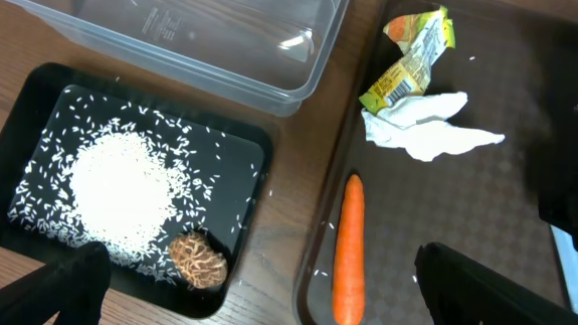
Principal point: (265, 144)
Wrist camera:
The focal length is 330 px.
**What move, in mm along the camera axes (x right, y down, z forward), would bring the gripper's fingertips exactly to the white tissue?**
145, -51, 231

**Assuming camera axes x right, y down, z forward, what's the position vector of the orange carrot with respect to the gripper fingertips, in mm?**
78, 106, 205

